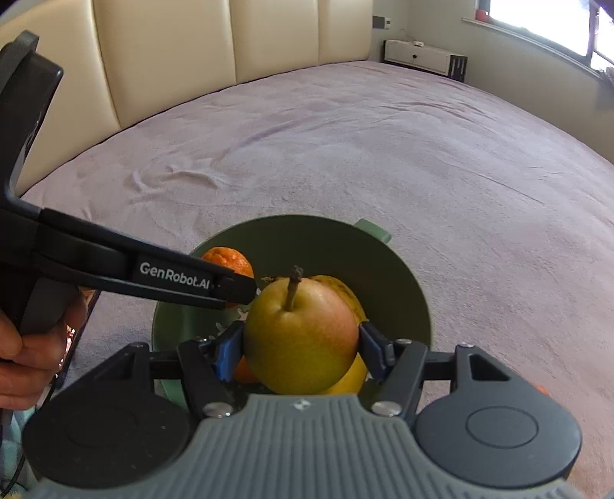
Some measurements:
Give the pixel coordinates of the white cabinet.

(422, 58)

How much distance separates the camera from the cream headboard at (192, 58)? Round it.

73 cm.

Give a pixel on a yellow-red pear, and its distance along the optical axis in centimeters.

(301, 338), 11 cm

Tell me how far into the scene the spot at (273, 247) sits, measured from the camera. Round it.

26 cm.

